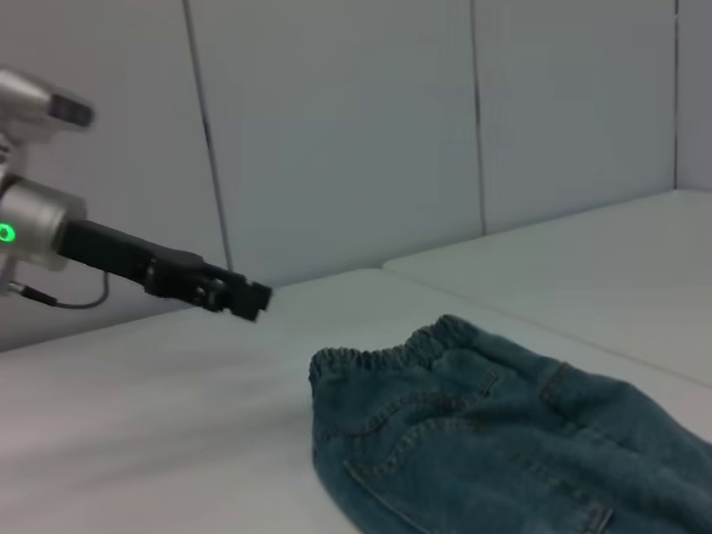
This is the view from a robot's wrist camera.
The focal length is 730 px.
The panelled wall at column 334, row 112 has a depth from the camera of 915 millimetres.
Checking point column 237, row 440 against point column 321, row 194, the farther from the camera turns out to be point column 321, row 194.
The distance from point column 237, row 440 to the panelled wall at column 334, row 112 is 492 millimetres.
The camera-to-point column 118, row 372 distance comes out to 700 millimetres.
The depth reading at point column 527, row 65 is 1042 millimetres.
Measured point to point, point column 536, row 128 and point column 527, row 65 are 91 millimetres apart.
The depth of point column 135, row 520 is 462 millimetres.
